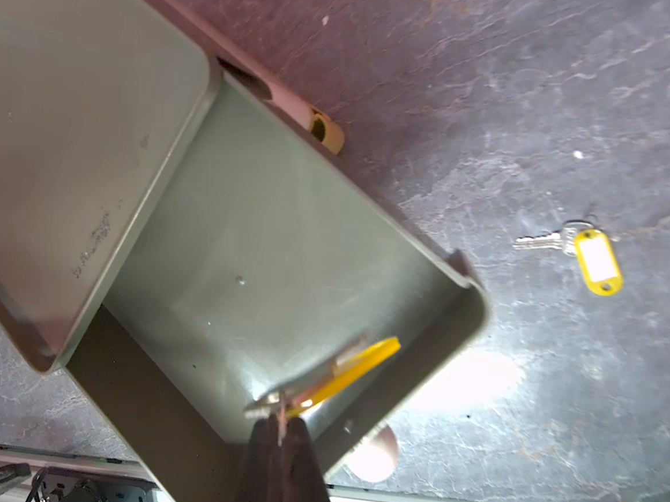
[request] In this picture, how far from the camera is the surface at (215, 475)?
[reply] 24.7 cm
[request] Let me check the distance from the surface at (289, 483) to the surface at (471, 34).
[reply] 34.6 cm
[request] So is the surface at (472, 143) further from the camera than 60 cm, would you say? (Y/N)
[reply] N
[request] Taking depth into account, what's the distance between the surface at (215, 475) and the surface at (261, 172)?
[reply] 18.0 cm
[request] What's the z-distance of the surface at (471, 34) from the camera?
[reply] 32.7 cm
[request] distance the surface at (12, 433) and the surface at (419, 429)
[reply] 60.1 cm
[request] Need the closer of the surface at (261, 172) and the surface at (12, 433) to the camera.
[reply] the surface at (261, 172)
